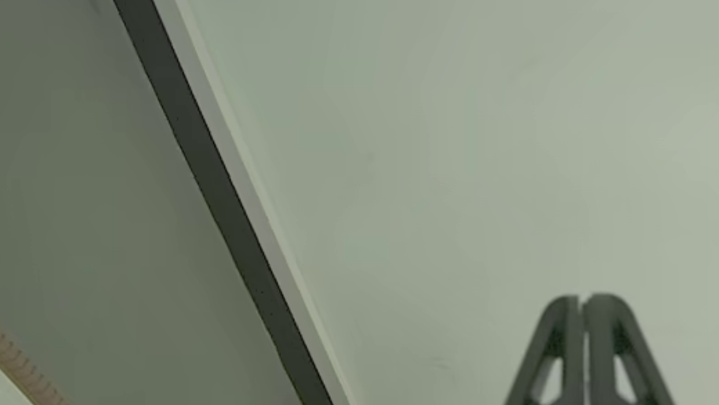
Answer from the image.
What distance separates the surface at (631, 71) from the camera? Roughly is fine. Maybe 23 inches.
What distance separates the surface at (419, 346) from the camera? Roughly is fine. Maybe 33 inches.
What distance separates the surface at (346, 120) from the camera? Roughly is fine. Maybe 28 inches.
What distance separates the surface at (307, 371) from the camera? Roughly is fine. Maybe 36 inches.
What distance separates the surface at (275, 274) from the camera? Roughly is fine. Maybe 33 inches.
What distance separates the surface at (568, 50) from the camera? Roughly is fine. Maybe 24 inches.
